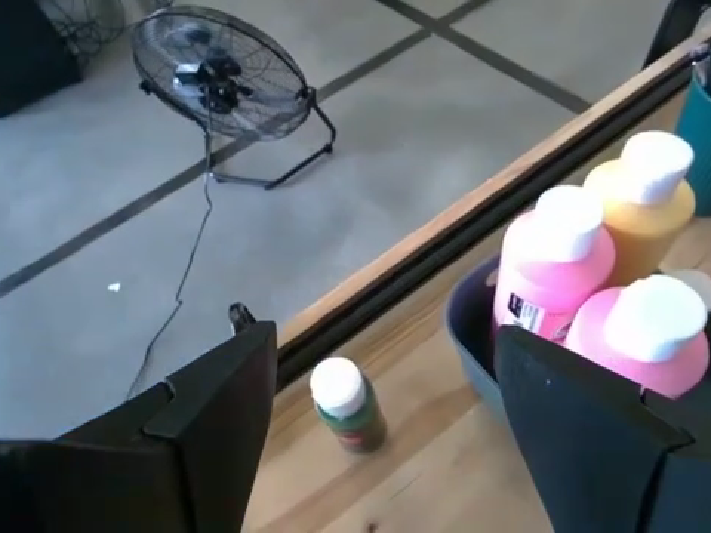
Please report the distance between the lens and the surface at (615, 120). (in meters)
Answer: 0.42
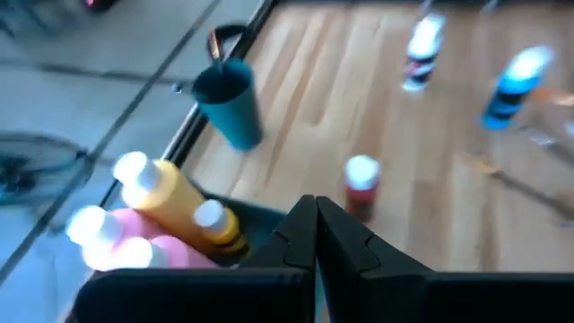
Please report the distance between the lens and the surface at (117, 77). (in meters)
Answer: 2.14
